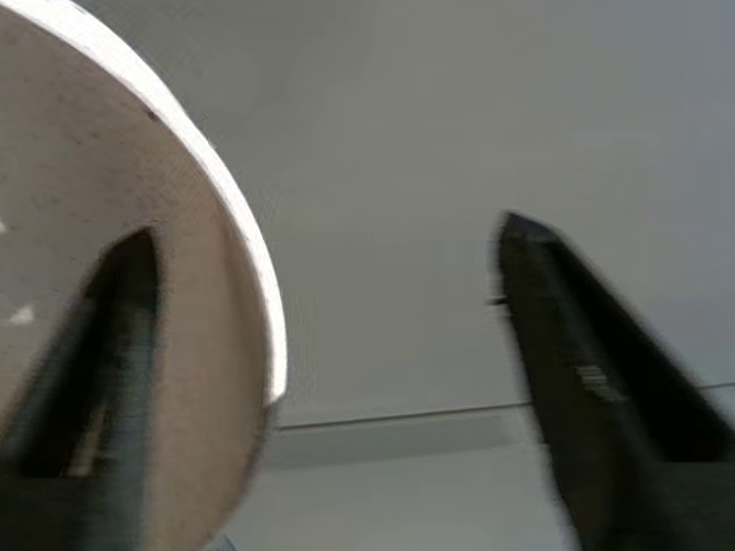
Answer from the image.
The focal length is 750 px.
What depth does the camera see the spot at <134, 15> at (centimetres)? 22.2
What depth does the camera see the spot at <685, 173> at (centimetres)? 23.6
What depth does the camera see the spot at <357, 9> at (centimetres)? 21.3
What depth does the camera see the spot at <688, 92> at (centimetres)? 21.8
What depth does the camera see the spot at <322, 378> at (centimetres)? 32.7
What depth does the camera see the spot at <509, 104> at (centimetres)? 22.7
